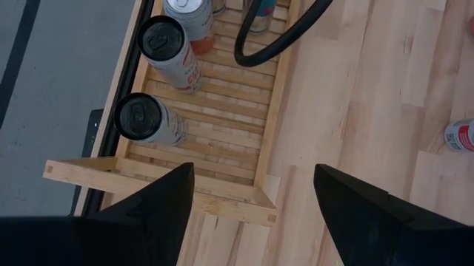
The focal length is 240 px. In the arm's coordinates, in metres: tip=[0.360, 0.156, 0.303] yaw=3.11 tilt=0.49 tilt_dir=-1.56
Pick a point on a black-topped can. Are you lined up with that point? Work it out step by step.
Black-topped can: pixel (161, 37)
Spot straight below the gripper: (249, 172)
Error right in the picture: about -0.101 m
Error up in the picture: about 0.156 m
Picture right, in the arm's axes = (cos(yaw), sin(yaw)) = (cos(3.11), sin(3.11)) = (-1.000, 0.032)
Picture up, in the arm's axes = (-sin(yaw), cos(yaw)) = (-0.032, -1.000)
Move = error right * picture right + error up * picture up = -0.101 * (-1.000, 0.032) + 0.156 * (-0.032, -1.000) = (0.096, -0.159) m
Target = tip + move = (0.360, 0.156) + (0.096, -0.159) = (0.456, -0.003) m
Length of the move = sqrt(0.096^2 + (-0.159)^2) = 0.186 m
Lined up (within 0.02 m)? 0.186 >= 0.02, so no
